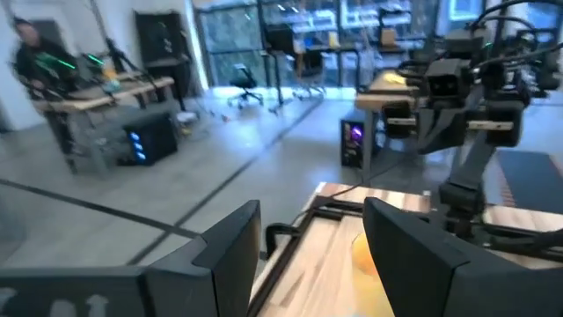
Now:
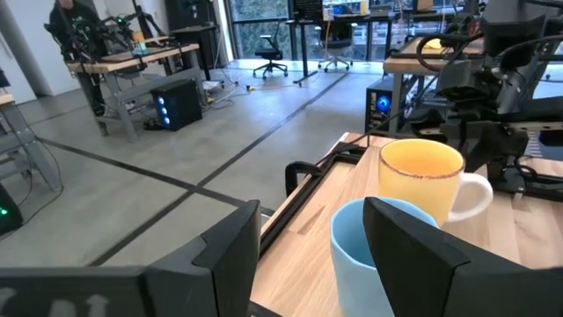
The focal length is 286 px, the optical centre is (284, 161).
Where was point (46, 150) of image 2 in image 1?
[8, 193]
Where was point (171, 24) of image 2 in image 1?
[144, 55]
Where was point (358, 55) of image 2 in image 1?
[330, 82]
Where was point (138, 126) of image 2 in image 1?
[110, 162]
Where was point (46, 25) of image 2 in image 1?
[11, 64]
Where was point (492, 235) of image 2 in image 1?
hidden
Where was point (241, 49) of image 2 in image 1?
[216, 77]
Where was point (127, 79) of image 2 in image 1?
[98, 113]
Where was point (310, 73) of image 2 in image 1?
[285, 101]
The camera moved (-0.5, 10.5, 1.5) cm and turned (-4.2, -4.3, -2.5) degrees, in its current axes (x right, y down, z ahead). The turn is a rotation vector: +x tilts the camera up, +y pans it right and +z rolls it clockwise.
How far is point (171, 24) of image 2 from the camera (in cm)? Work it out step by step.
Same point in image 1: (144, 55)
Lens distortion: small
With the camera's turn undone = (144, 55) rotated by (4.2, 4.3, 2.5) degrees = (171, 29)
Disparity in y = 29 - 24 = 5 px, too small to triangulate
Depth by eye ~ 389.3 cm
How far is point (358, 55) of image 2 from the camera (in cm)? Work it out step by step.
Same point in image 1: (330, 82)
Lens distortion: small
With the camera's turn undone = (330, 82) rotated by (4.2, 4.3, 2.5) degrees = (358, 60)
Disparity in y = 60 - 55 = 5 px, too small to triangulate
Depth by eye ~ 503.2 cm
